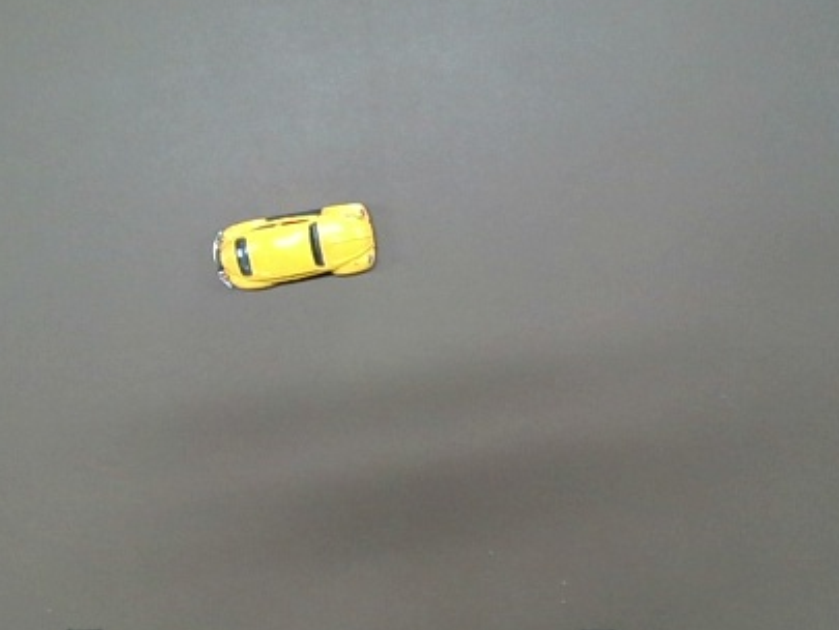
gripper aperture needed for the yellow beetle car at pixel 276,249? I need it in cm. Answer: 4.6 cm
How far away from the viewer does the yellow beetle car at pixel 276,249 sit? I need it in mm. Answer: 540 mm
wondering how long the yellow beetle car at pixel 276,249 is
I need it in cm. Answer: 11.1 cm
